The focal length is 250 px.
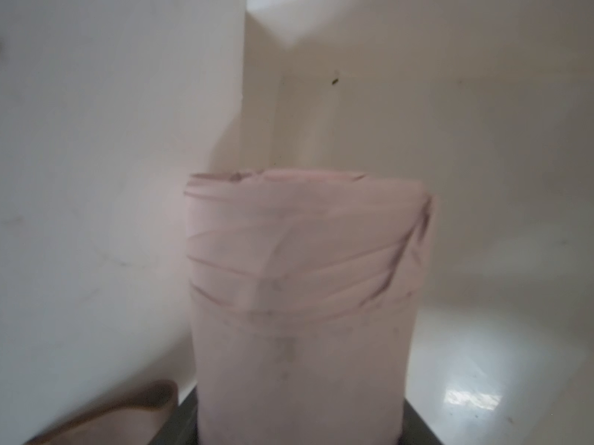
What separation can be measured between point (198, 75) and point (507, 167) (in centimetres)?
11.1

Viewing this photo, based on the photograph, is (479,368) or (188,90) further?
(479,368)

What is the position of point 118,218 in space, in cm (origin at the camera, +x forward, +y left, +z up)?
(6.2, 4.5, 0.1)

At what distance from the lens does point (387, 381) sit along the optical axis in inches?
2.26

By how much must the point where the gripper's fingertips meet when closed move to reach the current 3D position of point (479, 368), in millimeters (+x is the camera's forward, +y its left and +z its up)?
(21, -86, -9)

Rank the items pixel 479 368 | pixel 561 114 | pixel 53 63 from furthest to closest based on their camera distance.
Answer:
pixel 479 368, pixel 561 114, pixel 53 63

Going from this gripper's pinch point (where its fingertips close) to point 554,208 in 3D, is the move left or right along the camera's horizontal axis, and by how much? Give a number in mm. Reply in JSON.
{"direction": "right", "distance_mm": 93}

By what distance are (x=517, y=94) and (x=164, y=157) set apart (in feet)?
0.382

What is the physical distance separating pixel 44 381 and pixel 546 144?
16.4 cm

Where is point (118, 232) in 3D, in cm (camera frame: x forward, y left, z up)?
(6.3, 4.5, -0.3)

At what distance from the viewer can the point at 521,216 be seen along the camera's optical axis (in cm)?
9.7

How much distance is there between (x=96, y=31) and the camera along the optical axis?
0.050 m

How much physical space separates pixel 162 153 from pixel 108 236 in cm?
2.3

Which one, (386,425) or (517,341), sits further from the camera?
(517,341)

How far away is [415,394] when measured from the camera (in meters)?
0.136

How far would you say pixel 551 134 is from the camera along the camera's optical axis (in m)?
0.087

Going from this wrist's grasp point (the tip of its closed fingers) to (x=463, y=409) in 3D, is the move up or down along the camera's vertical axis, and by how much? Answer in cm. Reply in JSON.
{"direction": "down", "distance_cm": 3.2}

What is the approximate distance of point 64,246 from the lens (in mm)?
55

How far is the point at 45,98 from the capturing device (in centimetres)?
4.7

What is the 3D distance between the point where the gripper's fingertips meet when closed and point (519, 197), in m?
0.106

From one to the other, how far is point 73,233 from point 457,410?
17.1 centimetres

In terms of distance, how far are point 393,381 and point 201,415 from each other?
51 millimetres

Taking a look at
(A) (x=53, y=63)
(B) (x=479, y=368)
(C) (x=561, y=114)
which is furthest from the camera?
(B) (x=479, y=368)

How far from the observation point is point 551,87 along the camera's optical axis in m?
0.084

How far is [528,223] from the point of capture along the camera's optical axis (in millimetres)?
96

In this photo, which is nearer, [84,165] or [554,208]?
[84,165]

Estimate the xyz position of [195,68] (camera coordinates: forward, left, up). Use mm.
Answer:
(67, 27, 37)
